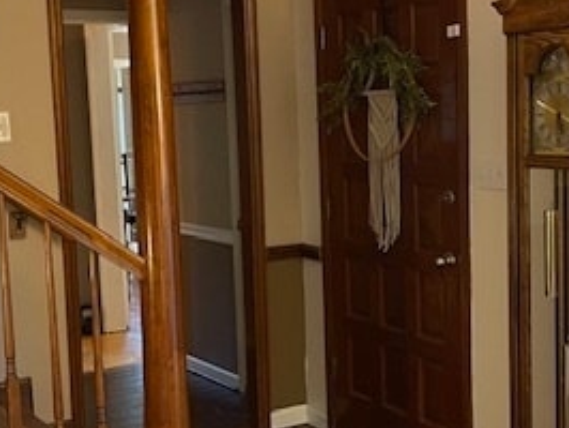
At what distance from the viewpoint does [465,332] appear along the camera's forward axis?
3.78 metres

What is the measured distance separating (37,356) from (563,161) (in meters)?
2.25

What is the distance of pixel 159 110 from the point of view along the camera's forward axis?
3.08m

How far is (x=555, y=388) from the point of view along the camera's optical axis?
312 cm

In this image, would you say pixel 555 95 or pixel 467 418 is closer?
pixel 555 95

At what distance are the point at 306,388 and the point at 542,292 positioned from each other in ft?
6.33

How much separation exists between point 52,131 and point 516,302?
1991 mm

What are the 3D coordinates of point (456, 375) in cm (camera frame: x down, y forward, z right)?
(61, 384, 66)

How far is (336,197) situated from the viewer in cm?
443

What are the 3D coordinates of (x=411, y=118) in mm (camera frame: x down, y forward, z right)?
(-364, 3895, 489)

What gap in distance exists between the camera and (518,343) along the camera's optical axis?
10.3 feet

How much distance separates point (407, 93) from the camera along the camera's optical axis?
3.86 meters

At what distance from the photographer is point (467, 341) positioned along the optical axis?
3.77 m

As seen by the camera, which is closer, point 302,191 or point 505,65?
point 505,65

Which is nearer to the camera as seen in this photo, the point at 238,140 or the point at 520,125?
the point at 520,125

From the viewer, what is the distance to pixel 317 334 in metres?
4.72

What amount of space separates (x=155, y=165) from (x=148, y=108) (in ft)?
0.56

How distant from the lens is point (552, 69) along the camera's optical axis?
2.97 meters

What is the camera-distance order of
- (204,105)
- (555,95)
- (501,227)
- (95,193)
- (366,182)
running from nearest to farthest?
1. (555,95)
2. (501,227)
3. (366,182)
4. (204,105)
5. (95,193)

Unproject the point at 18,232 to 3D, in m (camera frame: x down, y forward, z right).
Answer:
(0.07, 4.02, -1.02)

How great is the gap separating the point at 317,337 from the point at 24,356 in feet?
4.39

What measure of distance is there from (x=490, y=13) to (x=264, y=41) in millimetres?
1320

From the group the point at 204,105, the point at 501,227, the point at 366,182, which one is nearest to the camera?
the point at 501,227
